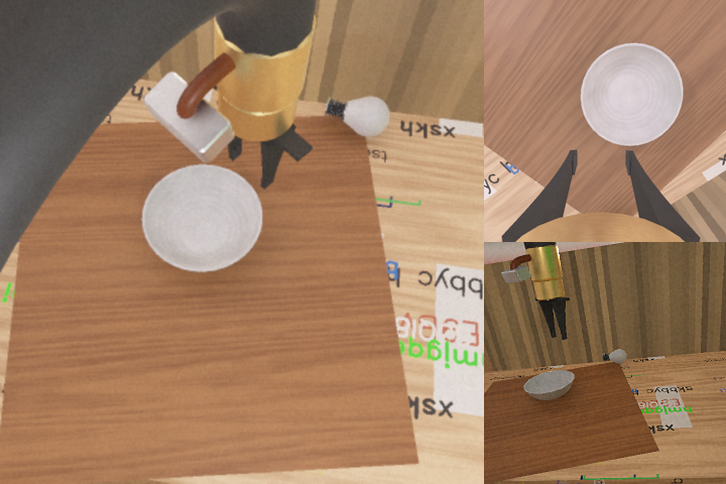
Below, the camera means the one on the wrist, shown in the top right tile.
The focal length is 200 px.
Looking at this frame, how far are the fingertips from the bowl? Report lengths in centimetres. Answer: 16.6 centimeters
